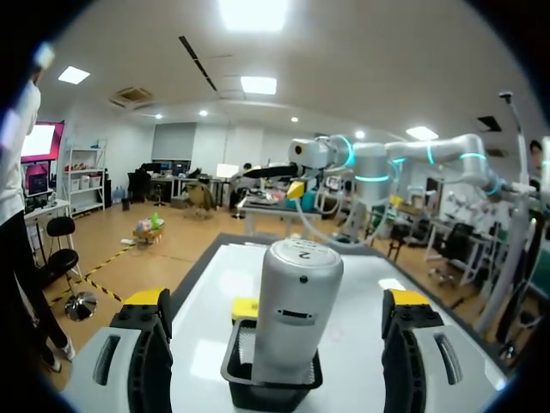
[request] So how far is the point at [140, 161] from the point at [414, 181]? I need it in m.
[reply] 7.96 meters
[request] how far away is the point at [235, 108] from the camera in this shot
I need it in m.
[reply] 3.67 meters
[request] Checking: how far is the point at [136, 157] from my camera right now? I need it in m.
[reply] 3.87 meters
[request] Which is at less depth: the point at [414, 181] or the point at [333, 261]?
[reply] the point at [333, 261]
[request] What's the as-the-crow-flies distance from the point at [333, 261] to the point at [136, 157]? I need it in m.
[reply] 5.86 meters
